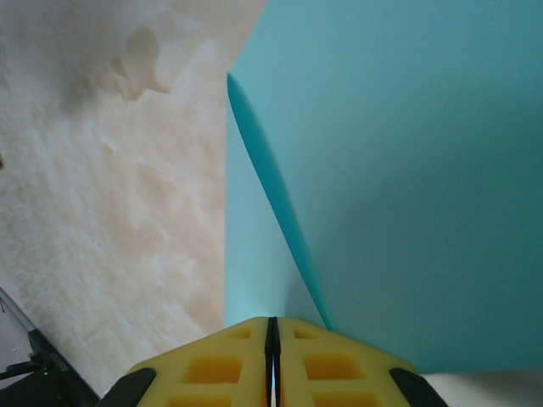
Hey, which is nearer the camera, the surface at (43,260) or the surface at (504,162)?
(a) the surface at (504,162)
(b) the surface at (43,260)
(a) the surface at (504,162)
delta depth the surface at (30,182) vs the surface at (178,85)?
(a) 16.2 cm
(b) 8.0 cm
(a) 16.2 cm
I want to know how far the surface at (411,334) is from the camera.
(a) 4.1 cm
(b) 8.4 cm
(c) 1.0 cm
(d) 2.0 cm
(b) 8.4 cm
